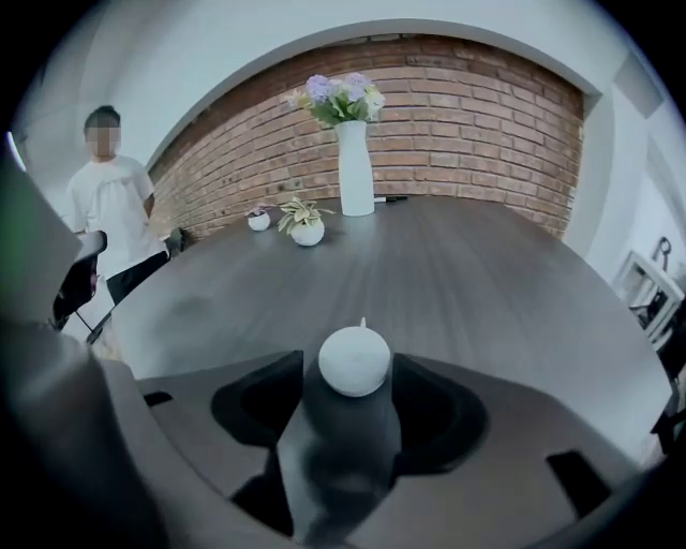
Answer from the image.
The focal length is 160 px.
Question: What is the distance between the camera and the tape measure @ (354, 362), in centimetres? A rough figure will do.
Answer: 9 centimetres

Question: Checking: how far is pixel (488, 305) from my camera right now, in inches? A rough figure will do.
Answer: 5 inches

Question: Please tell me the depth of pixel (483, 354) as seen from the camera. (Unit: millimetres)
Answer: 100 millimetres

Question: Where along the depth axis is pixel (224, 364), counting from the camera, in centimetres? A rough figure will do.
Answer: 12 centimetres

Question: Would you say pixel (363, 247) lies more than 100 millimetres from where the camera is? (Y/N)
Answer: Y

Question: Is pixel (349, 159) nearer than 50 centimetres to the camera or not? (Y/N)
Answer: Y

